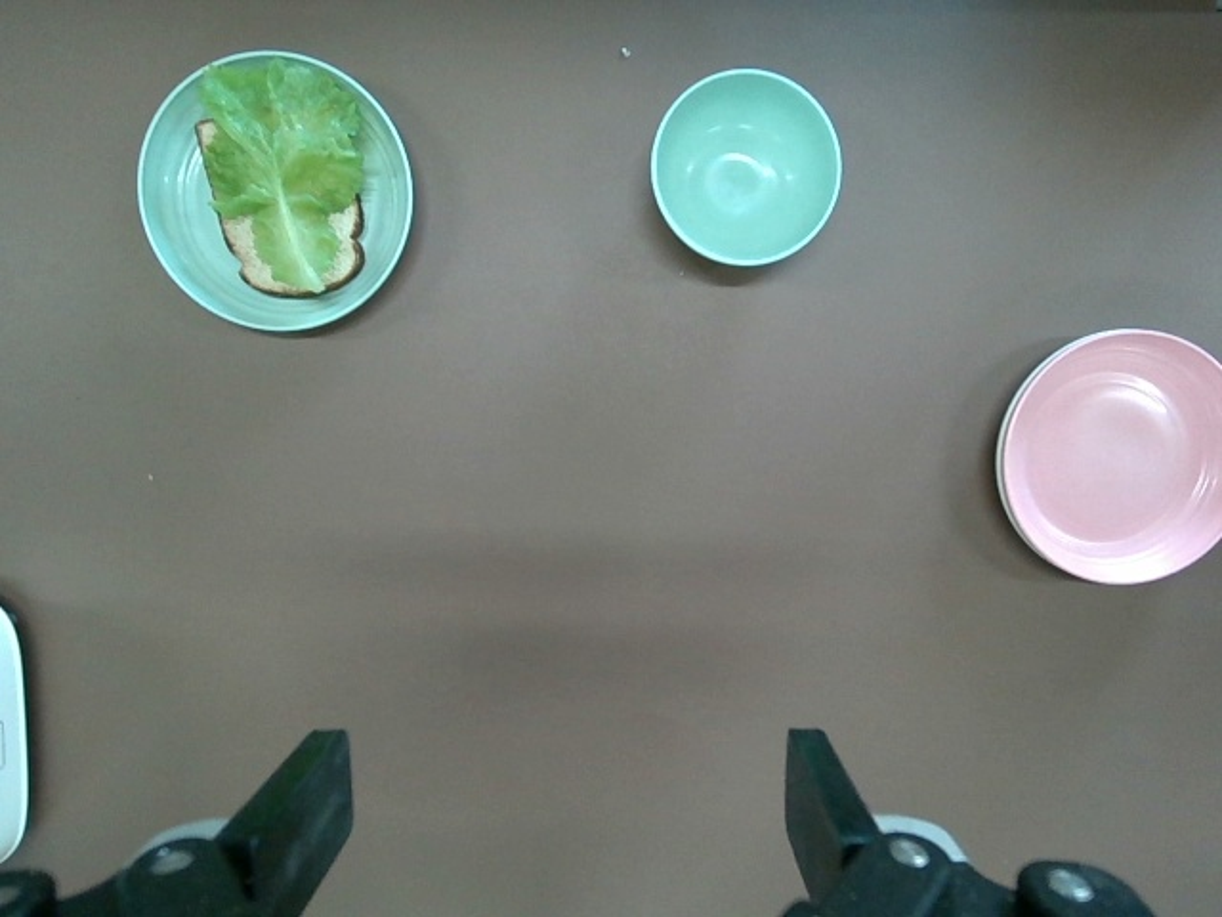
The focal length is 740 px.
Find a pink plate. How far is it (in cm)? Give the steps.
Pixel: (1110, 447)
Edge pixels: (1109, 331), (1109, 581)
Apparent size = 581 − 331 = 250 px
Physical size ≈ 19.6 cm
Depth = focal length × physical size ÷ apparent size = 740 × 19.6 ÷ 250 = 58.0 cm
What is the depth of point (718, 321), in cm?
57.8
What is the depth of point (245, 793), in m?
0.608
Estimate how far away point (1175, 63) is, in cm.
56.6
